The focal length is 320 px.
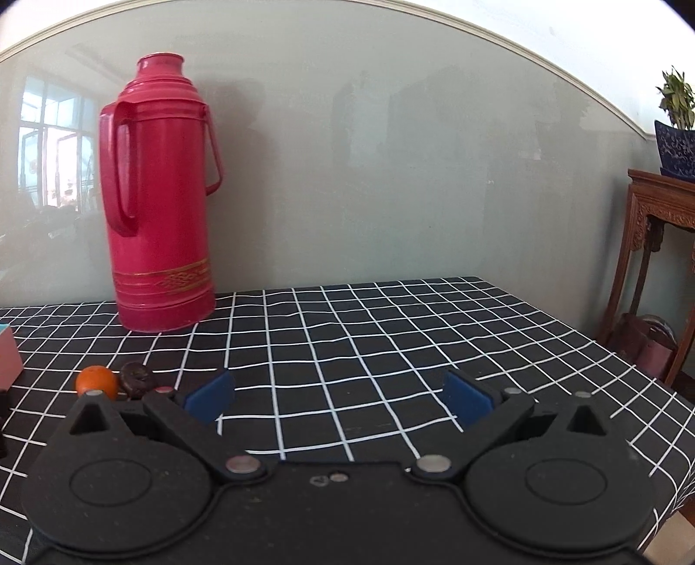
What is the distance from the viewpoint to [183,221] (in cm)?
35.5

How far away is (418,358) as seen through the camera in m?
0.34

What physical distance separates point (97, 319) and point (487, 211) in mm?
736

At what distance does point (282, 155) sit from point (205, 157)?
4.99 inches

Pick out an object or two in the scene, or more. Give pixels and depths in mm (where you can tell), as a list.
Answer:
- orange (96, 380): 210 mm
- carved wooden stand (622, 268)
- dark fruit (137, 380): 236 mm

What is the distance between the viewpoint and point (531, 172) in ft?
2.00

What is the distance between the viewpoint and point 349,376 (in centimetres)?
30.7

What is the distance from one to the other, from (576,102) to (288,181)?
2.657ft

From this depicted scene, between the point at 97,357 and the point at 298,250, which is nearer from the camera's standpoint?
the point at 97,357

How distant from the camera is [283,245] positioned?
1.728 ft

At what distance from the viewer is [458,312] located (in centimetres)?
45.7

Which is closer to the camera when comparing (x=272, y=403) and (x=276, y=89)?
(x=272, y=403)

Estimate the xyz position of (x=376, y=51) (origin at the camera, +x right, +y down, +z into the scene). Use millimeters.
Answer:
(65, -430, 452)

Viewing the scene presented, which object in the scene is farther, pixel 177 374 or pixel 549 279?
pixel 549 279

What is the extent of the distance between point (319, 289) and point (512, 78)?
2.076 feet

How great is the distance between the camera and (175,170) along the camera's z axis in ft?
1.07

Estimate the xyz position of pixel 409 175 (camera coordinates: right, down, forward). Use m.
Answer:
(0.125, -0.214, 0.544)

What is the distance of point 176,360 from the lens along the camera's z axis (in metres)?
0.31
